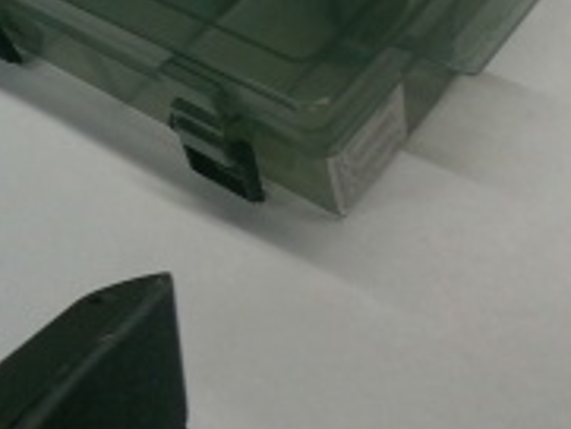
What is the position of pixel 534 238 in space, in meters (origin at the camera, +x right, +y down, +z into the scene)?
(0.073, 0.007, 0.193)

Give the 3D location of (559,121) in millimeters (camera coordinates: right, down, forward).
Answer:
(89, -31, 215)

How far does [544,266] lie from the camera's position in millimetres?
188

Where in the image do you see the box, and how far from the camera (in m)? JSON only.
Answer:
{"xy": [250, 7], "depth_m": 0.200}

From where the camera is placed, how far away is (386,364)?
182mm

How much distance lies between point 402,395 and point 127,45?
0.127m

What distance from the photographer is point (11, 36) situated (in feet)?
0.895

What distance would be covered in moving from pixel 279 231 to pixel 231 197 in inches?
0.85

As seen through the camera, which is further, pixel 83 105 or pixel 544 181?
pixel 83 105

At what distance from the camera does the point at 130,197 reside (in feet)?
0.767

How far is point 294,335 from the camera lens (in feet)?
0.632

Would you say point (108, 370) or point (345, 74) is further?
point (345, 74)

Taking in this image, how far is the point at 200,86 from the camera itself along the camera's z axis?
0.192 meters

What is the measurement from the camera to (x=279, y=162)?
0.677ft

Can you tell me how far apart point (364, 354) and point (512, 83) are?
109mm

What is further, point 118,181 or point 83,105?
point 83,105

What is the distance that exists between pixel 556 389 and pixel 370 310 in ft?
0.182

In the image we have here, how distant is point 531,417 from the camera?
164 mm
